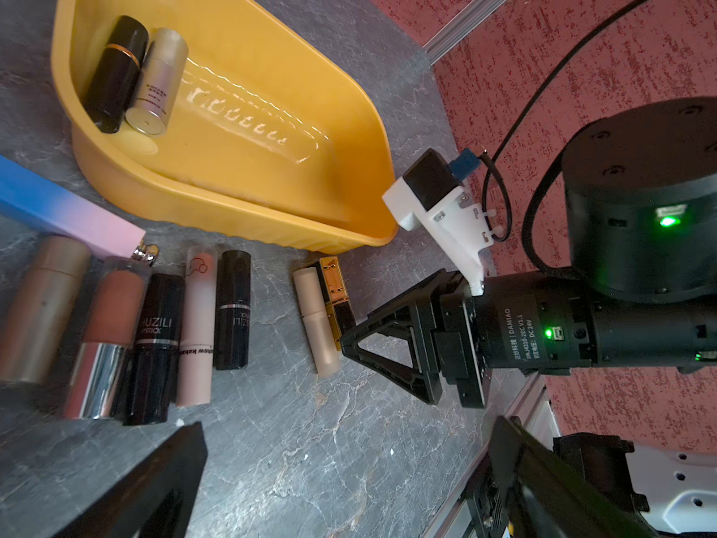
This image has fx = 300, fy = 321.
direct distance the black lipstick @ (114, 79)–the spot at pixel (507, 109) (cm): 72
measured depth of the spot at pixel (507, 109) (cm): 68
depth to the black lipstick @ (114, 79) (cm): 18
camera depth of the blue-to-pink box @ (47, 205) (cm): 14
